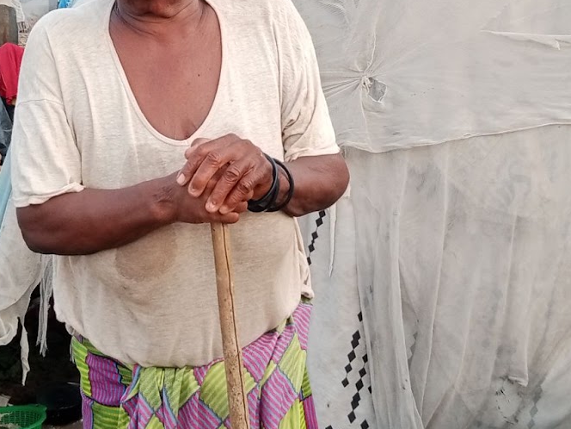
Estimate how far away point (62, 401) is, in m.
4.691
